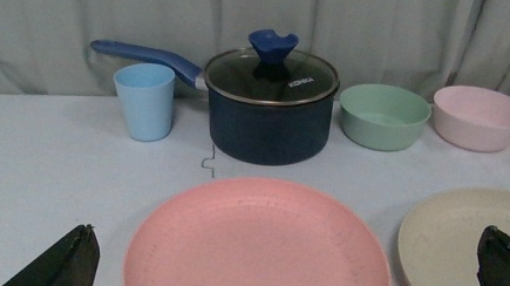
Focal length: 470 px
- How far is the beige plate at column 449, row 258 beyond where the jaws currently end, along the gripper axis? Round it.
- 24 centimeters forward.
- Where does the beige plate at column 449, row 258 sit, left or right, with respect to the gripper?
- It's right for the beige plate at column 449, row 258.
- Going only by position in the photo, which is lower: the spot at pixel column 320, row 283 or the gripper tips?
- In the photo, the spot at pixel column 320, row 283 appears lower than the gripper tips.
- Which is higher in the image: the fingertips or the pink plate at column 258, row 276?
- In the image, the fingertips appear higher than the pink plate at column 258, row 276.
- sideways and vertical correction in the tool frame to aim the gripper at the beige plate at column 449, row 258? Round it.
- Move the gripper 19 centimeters right and 25 centimeters down.
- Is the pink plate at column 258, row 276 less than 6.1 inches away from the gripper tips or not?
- No
